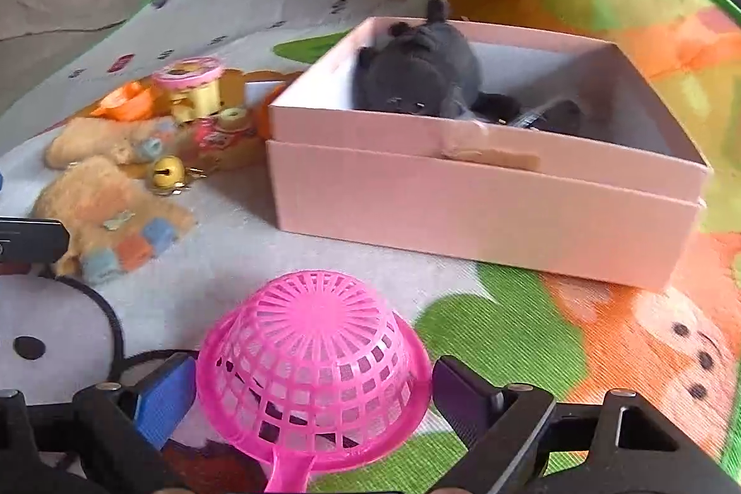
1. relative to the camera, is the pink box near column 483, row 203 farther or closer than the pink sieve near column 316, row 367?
farther
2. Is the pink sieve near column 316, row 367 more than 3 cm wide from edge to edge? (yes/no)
yes
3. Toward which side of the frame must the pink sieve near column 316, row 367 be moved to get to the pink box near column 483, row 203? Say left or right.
right
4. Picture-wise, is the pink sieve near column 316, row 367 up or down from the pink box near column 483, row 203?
down
